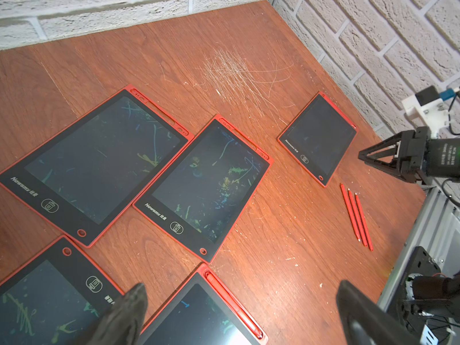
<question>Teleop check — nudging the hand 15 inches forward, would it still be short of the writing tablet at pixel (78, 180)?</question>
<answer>Nope.</answer>
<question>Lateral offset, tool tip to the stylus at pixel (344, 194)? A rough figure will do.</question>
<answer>Right: 9 inches.</answer>
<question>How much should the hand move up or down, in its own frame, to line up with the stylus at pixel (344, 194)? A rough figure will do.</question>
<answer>Down: 5 inches.</answer>
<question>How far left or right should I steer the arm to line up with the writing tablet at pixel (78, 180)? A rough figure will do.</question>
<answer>Left: 9 inches.</answer>
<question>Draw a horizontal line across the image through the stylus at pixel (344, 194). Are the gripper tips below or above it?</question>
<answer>Below.</answer>
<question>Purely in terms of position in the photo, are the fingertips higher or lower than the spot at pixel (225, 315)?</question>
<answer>Higher.</answer>
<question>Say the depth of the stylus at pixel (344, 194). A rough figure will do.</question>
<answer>17 inches.</answer>
